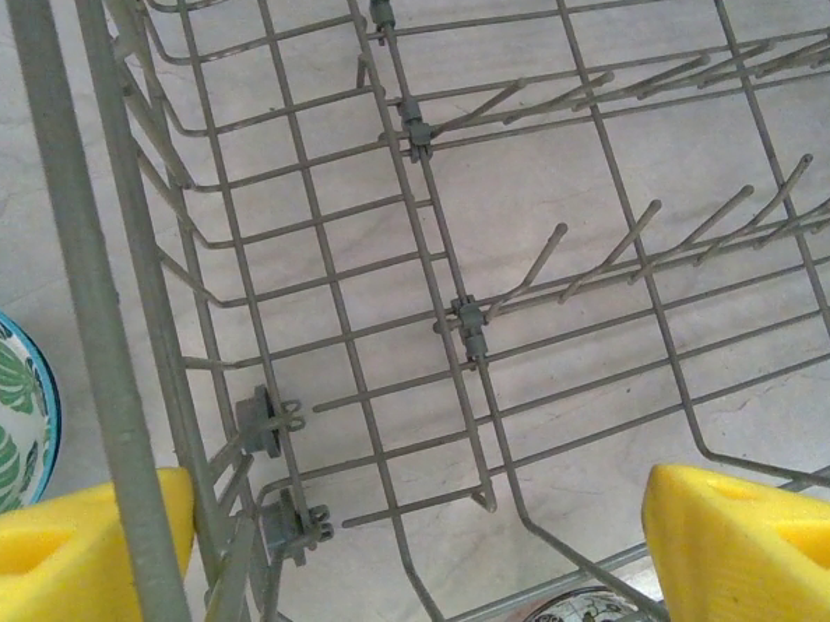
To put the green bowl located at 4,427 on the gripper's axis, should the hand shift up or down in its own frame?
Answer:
You'd move down.
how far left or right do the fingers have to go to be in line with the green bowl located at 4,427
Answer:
18.4 cm to the left, more or less.
